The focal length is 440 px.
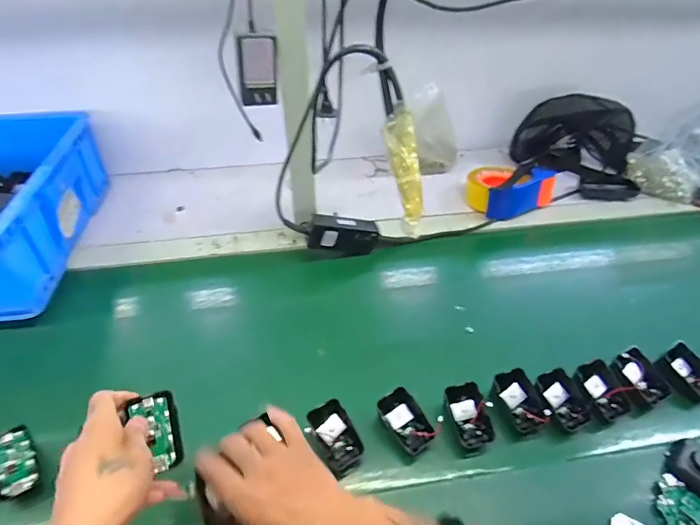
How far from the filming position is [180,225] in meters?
0.794

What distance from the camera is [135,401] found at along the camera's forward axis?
0.395 m

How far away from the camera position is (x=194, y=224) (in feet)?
2.610

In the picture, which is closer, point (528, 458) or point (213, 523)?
point (213, 523)

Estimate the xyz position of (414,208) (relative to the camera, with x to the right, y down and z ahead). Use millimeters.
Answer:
(38, -32, 257)

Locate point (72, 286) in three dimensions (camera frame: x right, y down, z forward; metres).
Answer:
(-0.552, 0.048, 0.866)

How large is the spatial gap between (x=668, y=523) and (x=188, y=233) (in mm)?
766

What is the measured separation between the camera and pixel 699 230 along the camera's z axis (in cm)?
92.6

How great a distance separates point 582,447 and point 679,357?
18.8 centimetres

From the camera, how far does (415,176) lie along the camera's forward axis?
25.1cm

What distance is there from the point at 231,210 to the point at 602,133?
2.532 feet

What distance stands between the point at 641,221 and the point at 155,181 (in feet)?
3.498

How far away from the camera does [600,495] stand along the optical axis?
465 mm

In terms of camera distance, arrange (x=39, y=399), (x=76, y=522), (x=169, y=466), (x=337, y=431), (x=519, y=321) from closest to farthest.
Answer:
(x=76, y=522), (x=169, y=466), (x=337, y=431), (x=39, y=399), (x=519, y=321)

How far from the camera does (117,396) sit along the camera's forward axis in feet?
1.268

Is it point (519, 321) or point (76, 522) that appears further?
point (519, 321)

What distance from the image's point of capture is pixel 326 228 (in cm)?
68.2

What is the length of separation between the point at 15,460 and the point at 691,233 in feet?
4.022

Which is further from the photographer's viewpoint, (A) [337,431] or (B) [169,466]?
(A) [337,431]

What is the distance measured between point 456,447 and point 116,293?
756 millimetres

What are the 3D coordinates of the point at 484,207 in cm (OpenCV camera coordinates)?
(24.6, -10.2, 79.7)

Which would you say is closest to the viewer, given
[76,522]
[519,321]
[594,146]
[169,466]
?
[76,522]

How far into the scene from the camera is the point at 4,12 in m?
0.900
